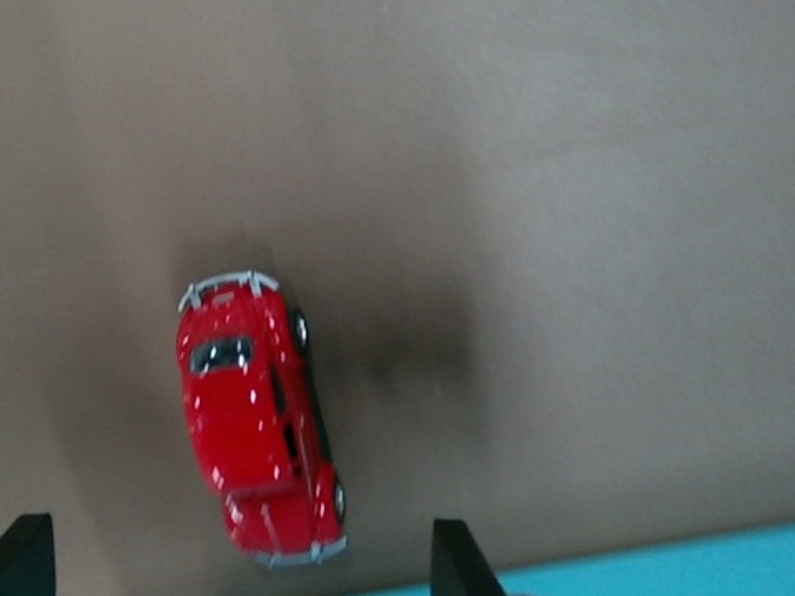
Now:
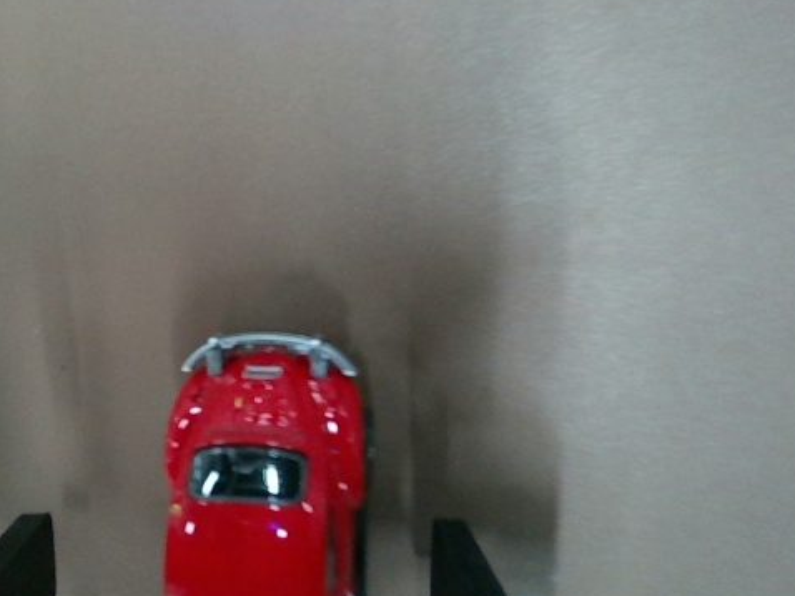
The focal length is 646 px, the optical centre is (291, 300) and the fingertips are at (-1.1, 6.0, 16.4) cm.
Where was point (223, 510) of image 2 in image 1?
[213, 377]
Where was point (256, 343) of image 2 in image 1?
[218, 283]
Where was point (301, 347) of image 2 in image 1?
[243, 279]
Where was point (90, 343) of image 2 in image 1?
[120, 307]
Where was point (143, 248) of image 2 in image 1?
[140, 239]
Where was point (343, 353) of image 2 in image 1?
[269, 276]
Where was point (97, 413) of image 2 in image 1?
[133, 352]
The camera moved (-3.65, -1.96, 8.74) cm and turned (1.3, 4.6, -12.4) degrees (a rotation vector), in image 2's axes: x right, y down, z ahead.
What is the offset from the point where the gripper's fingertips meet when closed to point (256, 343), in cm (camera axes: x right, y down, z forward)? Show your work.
In image 1: (218, 283)
Lens distortion: small
Without the rotation = (218, 283) rotated by (-1.3, -4.6, 12.4) degrees = (169, 276)
Shift in x = 169 - 256 = -87 px
Pixels from centre = 169 - 291 = -122 px
Depth = (focal length * move right - pixels from centre * move ahead) / shift = (646 * (-3.65) - (-122) * 8.74) / (-87) = (-2357.9 - (-1066.28)) / (-87) = -1291.62 / (-87) = 14.8 cm
Right of the camera = (x - centre x) * depth / focal length = (256 - 291) * 14.8 / 646 = -0.8 cm
Down from the camera = (y - centre y) * depth / focal length = (343 - 300) * 14.8 / 646 = 1.0 cm
From the fingertips = (right, down, depth) - fingertips = (-0.8, 1.0, 14.8) - (-1.1, 6.0, 16.4) = (0.3, -5.0, -1.6) cm
Is that point where the fingertips would close? no
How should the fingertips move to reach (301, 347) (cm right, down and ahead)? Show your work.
In image 1: (243, 279)
Lens distortion: small
Without the rotation = (243, 279) rotated by (-1.3, -4.6, 12.4) degrees = (195, 278)
Shift in x = 195 - 301 = -106 px
Pixels from centre = 195 - 291 = -96 px
Depth = (focal length * move right - pixels from centre * move ahead) / shift = (646 * (-3.65) - (-96) * 8.74) / (-106) = (-2357.9 - (-839.04)) / (-106) = -1518.86 / (-106) = 14.3 cm
Right of the camera = (x - centre x) * depth / focal length = (301 - 291) * 14.3 / 646 = 0.2 cm
Down from the camera = (y - centre y) * depth / focal length = (347 - 300) * 14.3 / 646 = 1.0 cm
From the fingertips = (right, down, depth) - fingertips = (0.2, 1.0, 14.3) - (-1.1, 6.0, 16.4) = (1.3, -5.0, -2.1) cm
Is that point where the fingertips would close? no
